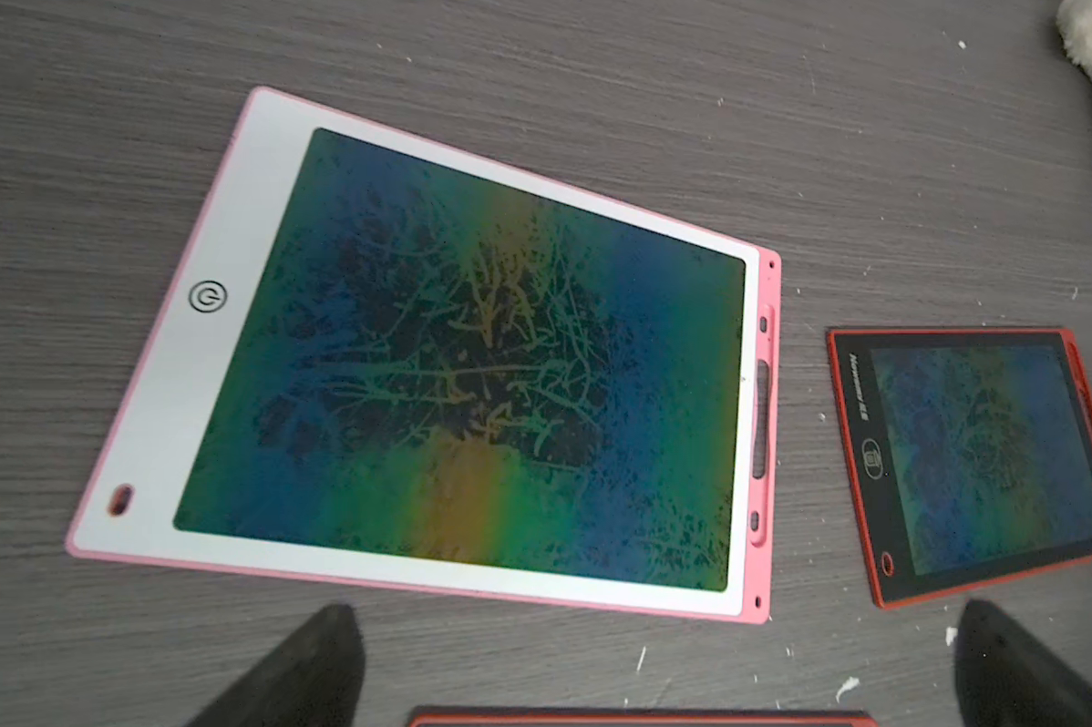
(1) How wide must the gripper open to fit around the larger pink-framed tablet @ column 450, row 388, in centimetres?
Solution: 19.2 centimetres
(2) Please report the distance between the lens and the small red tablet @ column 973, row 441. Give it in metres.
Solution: 0.383 metres
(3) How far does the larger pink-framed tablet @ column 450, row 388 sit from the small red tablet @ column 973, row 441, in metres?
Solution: 0.316 metres
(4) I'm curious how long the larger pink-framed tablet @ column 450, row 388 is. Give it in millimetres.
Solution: 289 millimetres
